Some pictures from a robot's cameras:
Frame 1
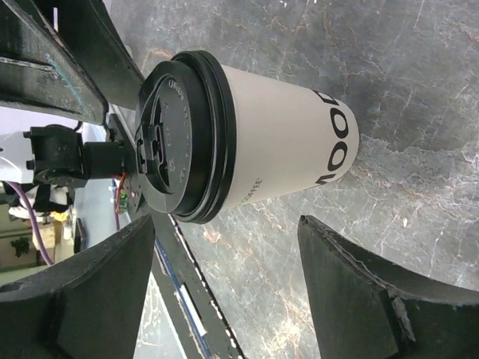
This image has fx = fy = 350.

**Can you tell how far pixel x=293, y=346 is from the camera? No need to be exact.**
Looks like 11 in.

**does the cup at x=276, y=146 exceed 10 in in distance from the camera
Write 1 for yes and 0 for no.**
0

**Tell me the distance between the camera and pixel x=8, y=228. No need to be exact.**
Roughly 216 in.

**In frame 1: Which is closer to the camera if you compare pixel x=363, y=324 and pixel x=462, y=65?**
The closer one is pixel x=363, y=324.

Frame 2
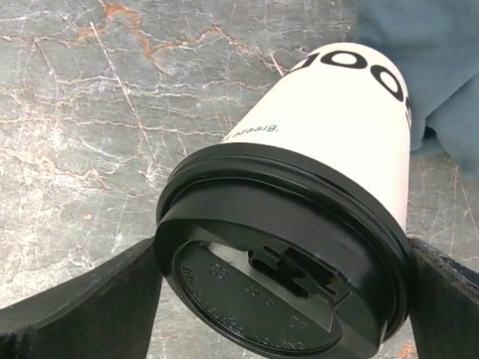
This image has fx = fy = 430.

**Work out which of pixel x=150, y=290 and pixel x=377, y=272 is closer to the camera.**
Pixel x=377, y=272 is closer to the camera.

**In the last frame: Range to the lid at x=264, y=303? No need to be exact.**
Around 5 in.

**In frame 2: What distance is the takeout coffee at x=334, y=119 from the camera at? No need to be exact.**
I'd say 5 in.

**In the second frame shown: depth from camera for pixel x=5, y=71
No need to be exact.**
That's 9 in.

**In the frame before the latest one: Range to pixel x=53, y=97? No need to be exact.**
Pixel x=53, y=97 sits about 7 in away.

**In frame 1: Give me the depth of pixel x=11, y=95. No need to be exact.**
7 in, roughly.

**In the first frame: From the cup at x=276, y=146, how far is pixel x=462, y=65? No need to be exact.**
About 4 in, straight-line.

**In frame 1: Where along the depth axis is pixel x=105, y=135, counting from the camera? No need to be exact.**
26 in, roughly.

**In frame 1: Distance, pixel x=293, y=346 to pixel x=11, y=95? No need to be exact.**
I'd say 11 in.

